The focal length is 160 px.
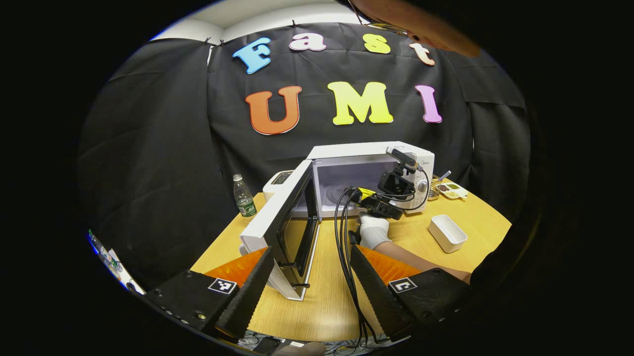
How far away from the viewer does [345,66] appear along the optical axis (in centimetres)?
65.2

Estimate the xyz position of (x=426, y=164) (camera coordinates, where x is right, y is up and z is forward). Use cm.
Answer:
(33.5, 5.6, 39.3)

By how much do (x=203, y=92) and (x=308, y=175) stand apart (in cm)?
83.6

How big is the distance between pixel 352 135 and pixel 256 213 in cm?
62.7

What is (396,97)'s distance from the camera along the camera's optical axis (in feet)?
2.289

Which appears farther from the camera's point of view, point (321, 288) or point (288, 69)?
point (288, 69)

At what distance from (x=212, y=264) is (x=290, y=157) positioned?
65.4cm

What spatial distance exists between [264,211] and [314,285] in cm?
23.4

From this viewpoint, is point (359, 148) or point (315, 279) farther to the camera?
point (359, 148)

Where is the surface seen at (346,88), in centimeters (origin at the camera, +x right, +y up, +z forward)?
(16.4, 56.0, 69.8)

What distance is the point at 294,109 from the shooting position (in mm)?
732

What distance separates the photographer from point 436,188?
521 millimetres

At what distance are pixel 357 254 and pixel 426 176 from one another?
1.294ft

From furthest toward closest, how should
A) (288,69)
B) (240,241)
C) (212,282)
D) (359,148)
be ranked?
(288,69) → (359,148) → (240,241) → (212,282)

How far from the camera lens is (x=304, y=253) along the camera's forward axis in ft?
1.038

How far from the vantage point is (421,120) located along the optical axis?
71.2cm

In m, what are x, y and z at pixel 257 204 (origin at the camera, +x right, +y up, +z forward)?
(-0.260, -0.122, 0.660)

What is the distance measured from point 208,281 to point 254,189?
86.0 cm

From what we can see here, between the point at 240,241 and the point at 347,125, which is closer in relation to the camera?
the point at 240,241

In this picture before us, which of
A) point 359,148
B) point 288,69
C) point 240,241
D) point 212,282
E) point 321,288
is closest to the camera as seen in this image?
point 212,282

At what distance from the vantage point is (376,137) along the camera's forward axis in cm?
77.9

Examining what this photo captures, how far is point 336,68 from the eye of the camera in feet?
2.159

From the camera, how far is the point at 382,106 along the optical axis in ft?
2.366
